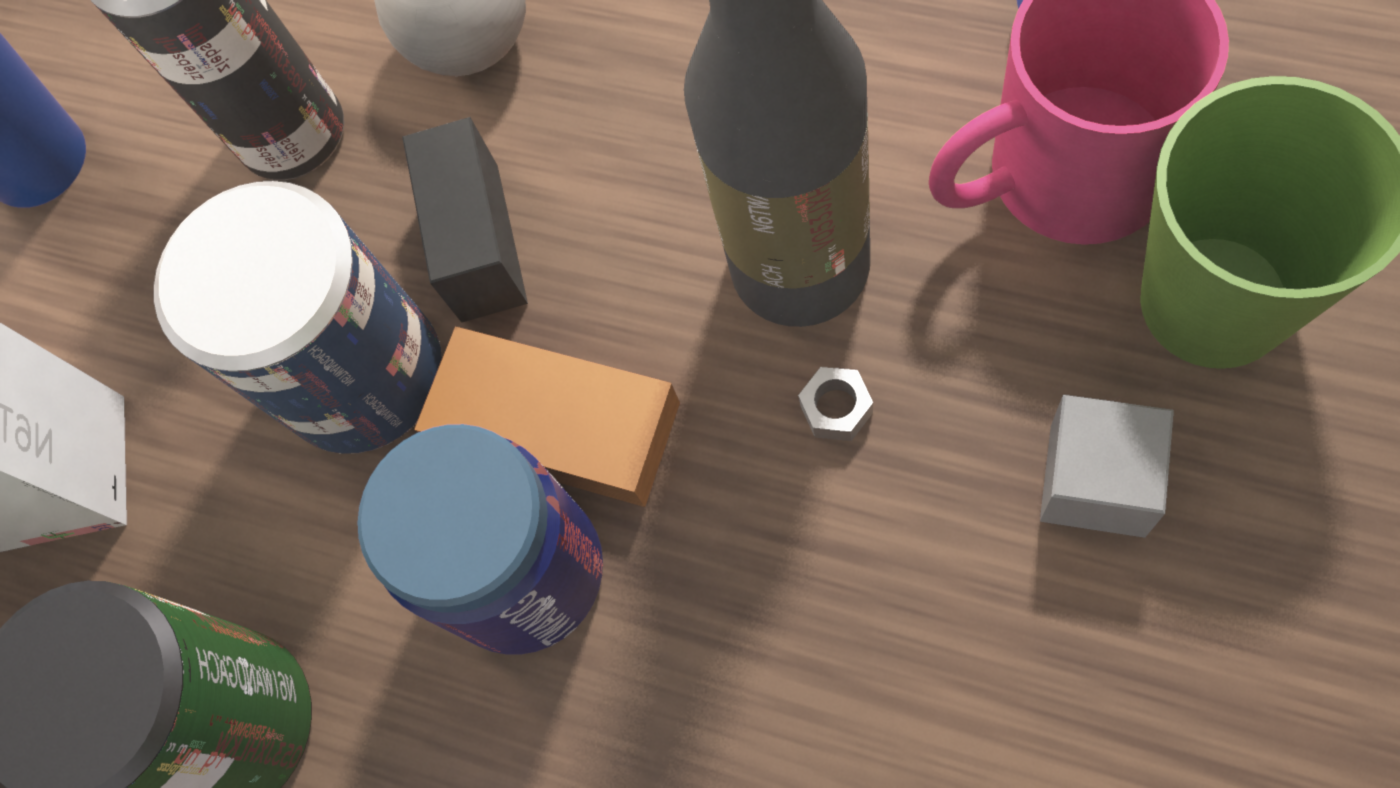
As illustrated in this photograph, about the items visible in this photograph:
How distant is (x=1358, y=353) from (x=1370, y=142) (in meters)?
0.102

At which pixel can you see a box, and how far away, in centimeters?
(464, 220), 53.3 centimeters

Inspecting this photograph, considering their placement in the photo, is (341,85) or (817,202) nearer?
(817,202)

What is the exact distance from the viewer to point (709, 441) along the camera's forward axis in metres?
0.534

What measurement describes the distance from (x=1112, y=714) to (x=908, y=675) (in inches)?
2.95

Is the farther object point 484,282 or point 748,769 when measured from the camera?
point 484,282

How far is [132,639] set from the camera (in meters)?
0.421

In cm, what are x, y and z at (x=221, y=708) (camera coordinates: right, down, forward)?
(-16.3, 10.7, 44.3)

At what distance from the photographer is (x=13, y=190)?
59.8 centimetres

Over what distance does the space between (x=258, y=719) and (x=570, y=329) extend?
7.85 inches

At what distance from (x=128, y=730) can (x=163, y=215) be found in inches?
11.00

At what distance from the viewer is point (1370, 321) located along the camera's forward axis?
20.23 inches

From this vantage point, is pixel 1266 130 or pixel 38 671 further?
pixel 1266 130

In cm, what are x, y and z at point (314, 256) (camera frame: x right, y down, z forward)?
(-13.6, -4.9, 46.0)

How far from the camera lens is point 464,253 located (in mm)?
528

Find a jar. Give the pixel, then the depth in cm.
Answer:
(480, 540), 42.8 cm

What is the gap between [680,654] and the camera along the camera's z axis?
1.662 ft

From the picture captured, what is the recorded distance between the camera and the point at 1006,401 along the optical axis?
52.3cm

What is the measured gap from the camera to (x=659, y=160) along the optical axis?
1.903ft
